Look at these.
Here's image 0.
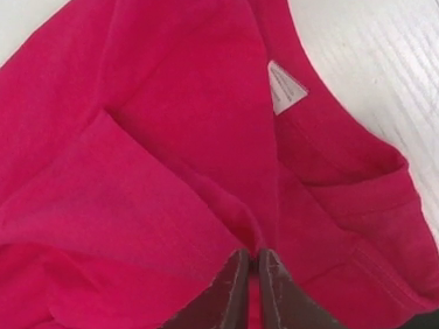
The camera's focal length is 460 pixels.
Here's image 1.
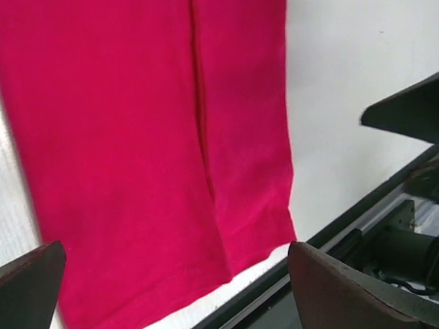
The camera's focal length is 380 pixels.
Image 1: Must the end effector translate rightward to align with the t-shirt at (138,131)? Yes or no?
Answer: no
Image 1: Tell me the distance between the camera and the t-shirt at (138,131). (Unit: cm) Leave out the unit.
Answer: 24.3
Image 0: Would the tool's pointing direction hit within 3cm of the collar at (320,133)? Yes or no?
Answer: no
